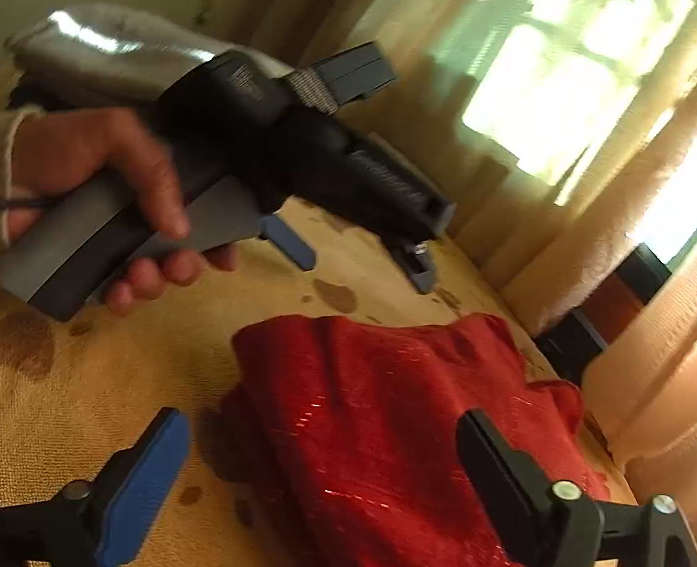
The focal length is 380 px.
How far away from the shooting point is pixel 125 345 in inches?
6.38

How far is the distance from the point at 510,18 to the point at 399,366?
0.732 m

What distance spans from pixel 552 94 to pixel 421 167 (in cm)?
30.5

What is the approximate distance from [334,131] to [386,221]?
4.8 centimetres

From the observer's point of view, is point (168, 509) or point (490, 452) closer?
point (490, 452)

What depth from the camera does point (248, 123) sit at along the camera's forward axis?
5.19 inches

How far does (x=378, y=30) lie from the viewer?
0.683 meters

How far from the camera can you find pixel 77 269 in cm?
11.9

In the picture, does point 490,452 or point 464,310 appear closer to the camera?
point 490,452

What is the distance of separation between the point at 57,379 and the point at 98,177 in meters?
0.089

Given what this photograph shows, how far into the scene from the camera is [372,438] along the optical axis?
15.8 centimetres

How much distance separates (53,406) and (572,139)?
0.675 metres

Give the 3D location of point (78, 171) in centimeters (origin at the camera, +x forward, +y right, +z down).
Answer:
(11.4, -10.1, -4.4)

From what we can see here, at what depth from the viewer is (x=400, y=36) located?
0.671 m

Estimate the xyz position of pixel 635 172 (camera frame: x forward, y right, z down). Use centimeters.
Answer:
(39.1, 38.6, -15.4)

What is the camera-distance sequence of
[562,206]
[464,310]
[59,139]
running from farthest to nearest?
1. [562,206]
2. [464,310]
3. [59,139]

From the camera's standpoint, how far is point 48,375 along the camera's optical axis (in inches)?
4.90

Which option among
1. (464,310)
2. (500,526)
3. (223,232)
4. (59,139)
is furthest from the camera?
(464,310)

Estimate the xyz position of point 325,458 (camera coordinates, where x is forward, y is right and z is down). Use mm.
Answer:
(146, -9, 72)

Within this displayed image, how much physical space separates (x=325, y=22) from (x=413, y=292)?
0.762 m

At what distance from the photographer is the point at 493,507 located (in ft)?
0.248

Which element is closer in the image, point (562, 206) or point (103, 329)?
point (103, 329)

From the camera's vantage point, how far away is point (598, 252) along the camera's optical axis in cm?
44.1
